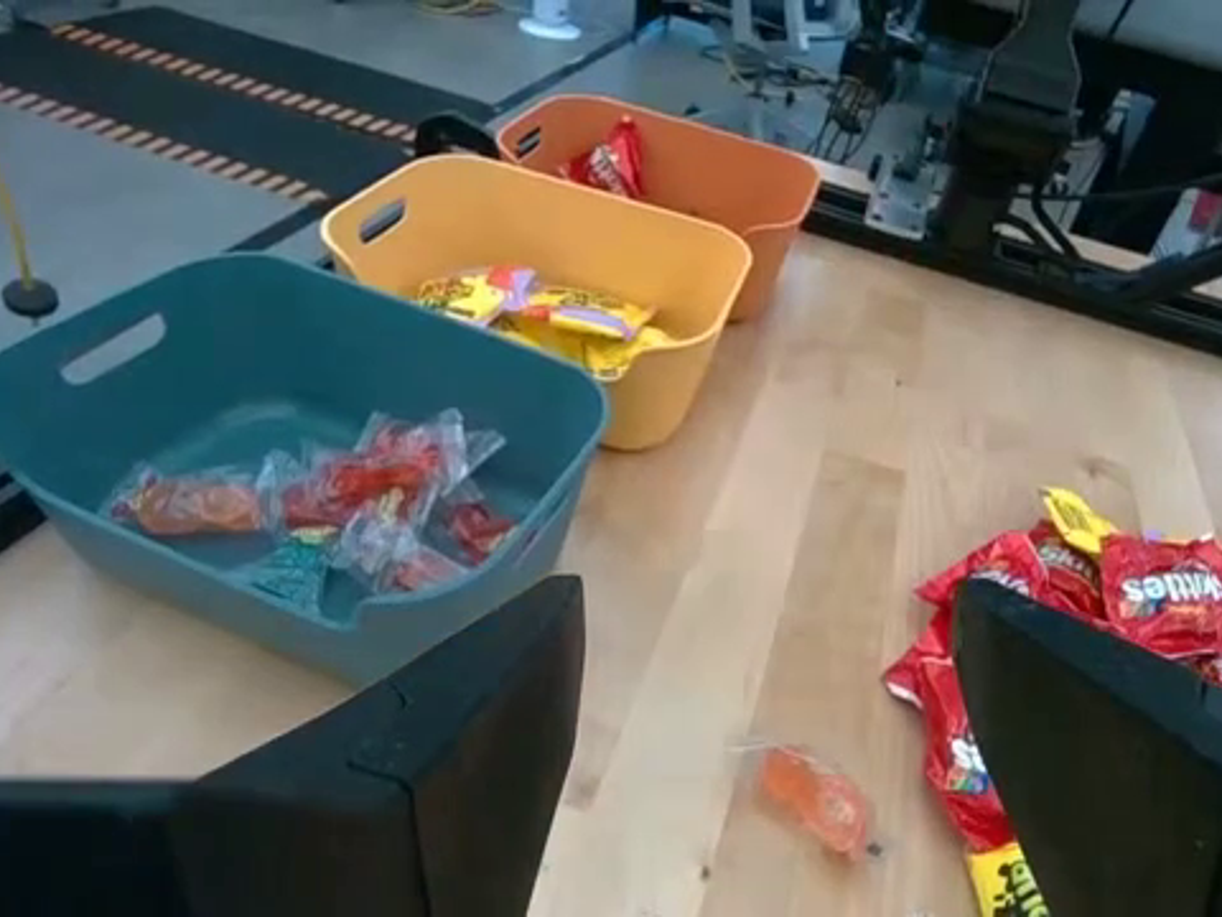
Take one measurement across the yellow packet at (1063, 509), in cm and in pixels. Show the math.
Actual size ≈ 3.8 cm
Edge pixels: (1041, 491), (1101, 542)
Apparent size = √((1101 − 1041)² + (542 − 491)²) = 79 px
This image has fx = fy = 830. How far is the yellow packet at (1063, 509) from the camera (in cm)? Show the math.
Depth = focal length × actual size ÷ apparent size = 830 × 3.8 ÷ 79 = 39.9 cm
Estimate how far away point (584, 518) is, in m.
0.396
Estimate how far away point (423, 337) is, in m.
0.364
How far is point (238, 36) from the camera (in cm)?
325.2
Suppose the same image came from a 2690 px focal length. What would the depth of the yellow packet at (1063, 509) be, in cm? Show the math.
Depth = focal length × actual size ÷ apparent size = 2690 × 3.8 ÷ 79 = 129.4 cm
